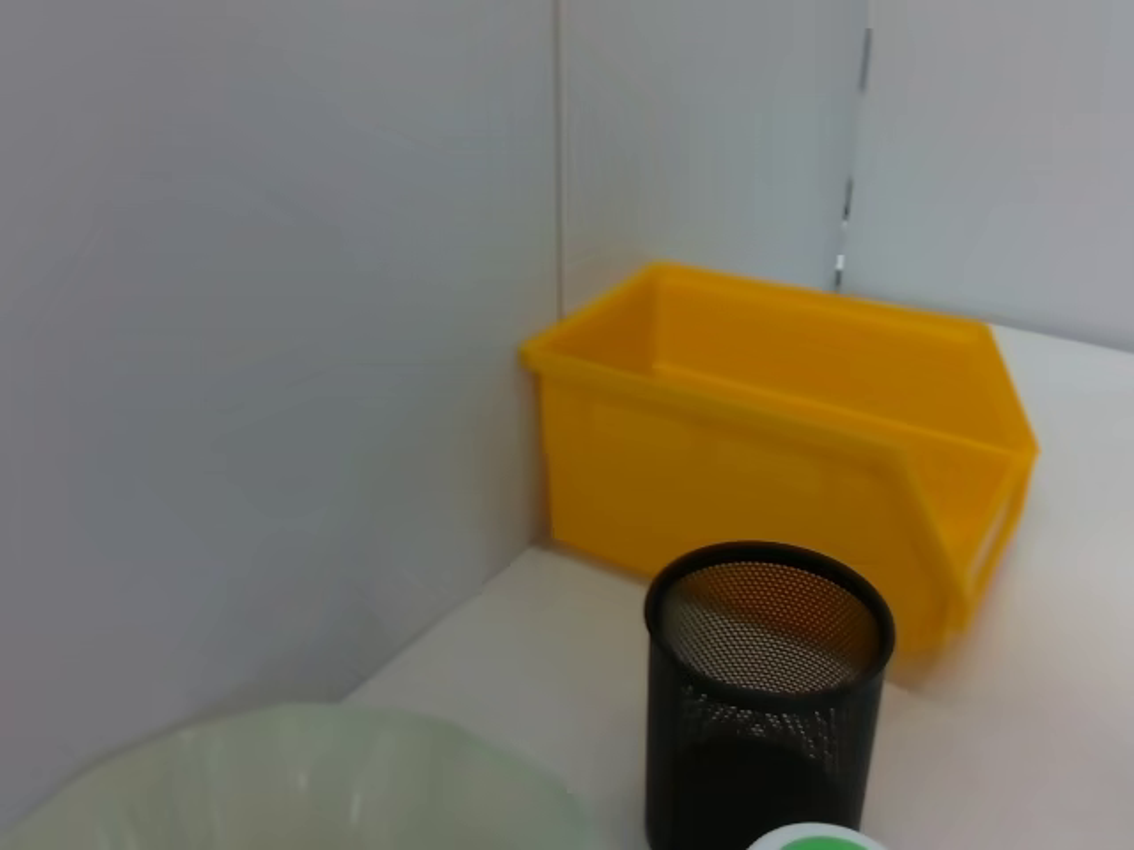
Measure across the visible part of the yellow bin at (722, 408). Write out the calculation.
Actual size: about 25.2 cm
Edge pixels: (531, 368), (1021, 509)
Size in pixels = sqrt((1021 - 531)^2 + (509 - 368)^2) = 510 px
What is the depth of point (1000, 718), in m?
0.465
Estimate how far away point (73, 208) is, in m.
0.311
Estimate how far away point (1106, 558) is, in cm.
56.4
